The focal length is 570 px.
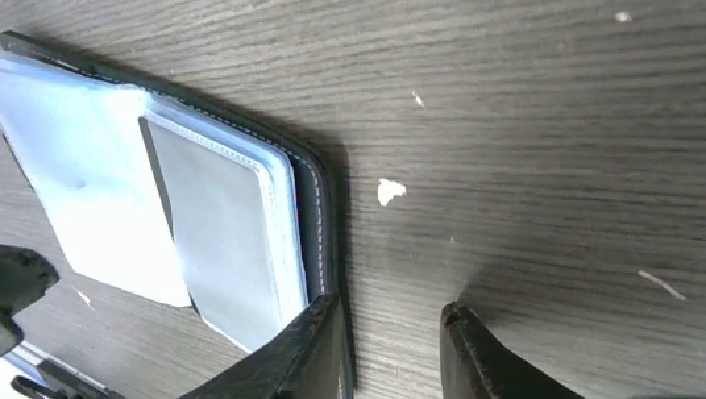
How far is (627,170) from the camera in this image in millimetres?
99

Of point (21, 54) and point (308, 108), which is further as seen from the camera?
point (21, 54)

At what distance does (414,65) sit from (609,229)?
5.1 cm

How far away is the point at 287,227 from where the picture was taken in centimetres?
15.5

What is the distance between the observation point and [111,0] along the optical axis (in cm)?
17.8

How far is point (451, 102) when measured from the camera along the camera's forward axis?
117 millimetres

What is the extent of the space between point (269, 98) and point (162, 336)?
0.190 m

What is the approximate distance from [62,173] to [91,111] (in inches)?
1.93

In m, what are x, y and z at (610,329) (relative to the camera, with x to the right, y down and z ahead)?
(0.056, 0.028, 0.117)

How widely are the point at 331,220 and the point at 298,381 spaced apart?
66 mm

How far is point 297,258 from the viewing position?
16.1 cm

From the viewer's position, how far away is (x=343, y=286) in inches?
6.82

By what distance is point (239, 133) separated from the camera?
15.7 cm

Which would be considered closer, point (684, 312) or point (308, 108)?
point (684, 312)

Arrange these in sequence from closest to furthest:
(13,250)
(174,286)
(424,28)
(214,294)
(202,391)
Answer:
(202,391)
(424,28)
(13,250)
(214,294)
(174,286)

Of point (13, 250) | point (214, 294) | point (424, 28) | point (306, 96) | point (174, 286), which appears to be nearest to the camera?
point (424, 28)

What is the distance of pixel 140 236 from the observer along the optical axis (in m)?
0.221

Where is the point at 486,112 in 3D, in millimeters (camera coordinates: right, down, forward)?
(27, -17, 113)

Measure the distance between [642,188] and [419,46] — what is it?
5.1 centimetres

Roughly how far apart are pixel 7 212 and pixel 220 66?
268 millimetres

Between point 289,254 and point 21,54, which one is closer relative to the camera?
point 289,254

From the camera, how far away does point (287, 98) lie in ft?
0.489

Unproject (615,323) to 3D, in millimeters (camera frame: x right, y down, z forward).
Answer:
(56, 26, 115)
